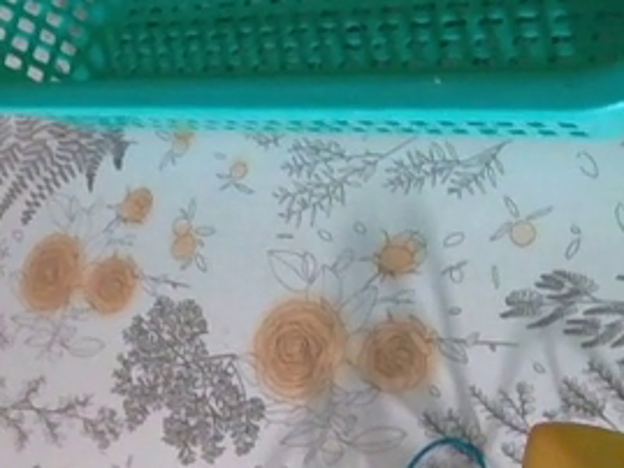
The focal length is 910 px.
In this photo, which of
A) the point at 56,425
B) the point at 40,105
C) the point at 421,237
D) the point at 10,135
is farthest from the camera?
the point at 10,135

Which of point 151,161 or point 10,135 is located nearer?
point 151,161

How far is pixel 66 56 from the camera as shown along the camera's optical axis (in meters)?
0.46

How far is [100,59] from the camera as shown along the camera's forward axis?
0.47m

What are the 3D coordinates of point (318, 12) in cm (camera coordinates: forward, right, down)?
(41.3, 0.3, -10.2)

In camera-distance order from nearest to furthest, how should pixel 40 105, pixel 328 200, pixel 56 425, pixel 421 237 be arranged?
pixel 40 105
pixel 421 237
pixel 328 200
pixel 56 425

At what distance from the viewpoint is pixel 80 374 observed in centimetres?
41.7

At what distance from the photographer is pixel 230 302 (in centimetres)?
39.1

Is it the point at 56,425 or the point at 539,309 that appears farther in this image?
the point at 56,425

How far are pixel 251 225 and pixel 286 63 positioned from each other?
0.08 meters

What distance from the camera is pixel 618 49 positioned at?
34.3 cm

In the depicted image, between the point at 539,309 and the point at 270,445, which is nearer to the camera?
the point at 539,309

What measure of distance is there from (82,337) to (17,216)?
88 millimetres

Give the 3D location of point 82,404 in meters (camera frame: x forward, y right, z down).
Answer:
(0.411, -0.104, 0.077)

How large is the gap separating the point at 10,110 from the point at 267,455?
0.547 ft

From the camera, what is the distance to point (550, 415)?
1.046 feet

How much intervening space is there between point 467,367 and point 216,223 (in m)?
0.13

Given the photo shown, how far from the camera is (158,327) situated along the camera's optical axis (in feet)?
1.33

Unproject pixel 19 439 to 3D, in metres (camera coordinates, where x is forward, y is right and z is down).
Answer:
(0.422, -0.137, 0.096)

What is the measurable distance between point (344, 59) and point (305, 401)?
14.8 cm

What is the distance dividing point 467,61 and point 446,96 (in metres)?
0.13

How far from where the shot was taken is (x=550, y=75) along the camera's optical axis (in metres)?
0.24

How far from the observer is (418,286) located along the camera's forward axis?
1.163 feet
